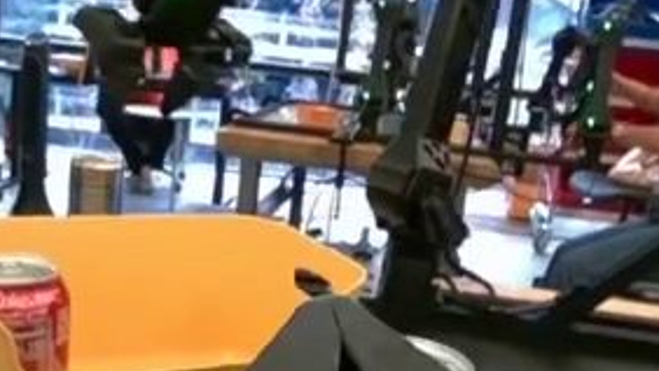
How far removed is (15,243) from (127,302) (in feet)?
0.329

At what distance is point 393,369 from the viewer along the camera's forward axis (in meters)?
0.082

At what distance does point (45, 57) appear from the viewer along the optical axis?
3437 mm

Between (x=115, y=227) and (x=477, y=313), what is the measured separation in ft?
1.263

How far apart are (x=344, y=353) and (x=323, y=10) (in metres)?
4.386

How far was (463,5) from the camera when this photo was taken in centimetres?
74.3

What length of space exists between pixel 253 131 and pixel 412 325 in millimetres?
1371

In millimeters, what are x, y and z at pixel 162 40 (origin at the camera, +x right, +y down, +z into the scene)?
(-142, -122, 632)

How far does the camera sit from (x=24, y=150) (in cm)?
340.2

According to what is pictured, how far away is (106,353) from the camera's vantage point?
0.576 metres

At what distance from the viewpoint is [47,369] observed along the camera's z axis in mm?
403

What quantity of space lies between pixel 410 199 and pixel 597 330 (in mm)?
227

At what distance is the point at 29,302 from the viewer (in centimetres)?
39.4

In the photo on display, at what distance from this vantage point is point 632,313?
809 millimetres

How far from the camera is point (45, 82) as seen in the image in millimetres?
3454

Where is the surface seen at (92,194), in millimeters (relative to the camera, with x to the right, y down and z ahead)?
(-230, 9, 712)

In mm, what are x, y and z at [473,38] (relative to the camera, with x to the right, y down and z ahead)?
(136, -142, 750)
